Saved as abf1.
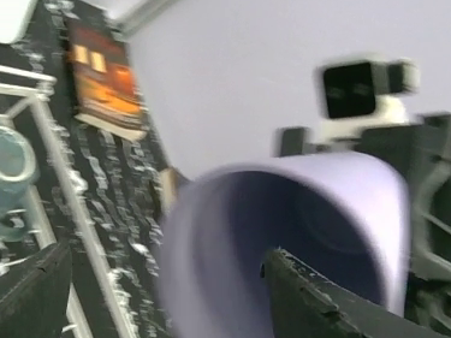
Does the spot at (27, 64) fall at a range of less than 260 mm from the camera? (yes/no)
no

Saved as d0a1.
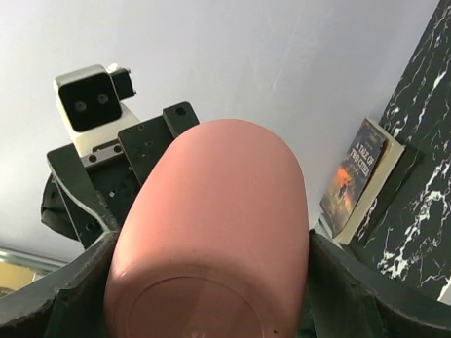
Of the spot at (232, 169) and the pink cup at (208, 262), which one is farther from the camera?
the spot at (232, 169)

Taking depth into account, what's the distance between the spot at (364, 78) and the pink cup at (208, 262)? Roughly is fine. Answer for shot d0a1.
740 mm

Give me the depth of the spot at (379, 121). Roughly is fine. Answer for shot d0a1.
762 mm

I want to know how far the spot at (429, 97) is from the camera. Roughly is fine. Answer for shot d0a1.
621 mm

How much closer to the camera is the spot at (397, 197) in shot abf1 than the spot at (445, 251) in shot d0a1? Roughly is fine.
275 mm

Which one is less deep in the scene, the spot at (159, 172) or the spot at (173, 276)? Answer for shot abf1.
the spot at (173, 276)

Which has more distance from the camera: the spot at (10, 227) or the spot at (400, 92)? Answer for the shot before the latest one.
the spot at (10, 227)

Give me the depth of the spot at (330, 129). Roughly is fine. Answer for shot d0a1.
794 mm

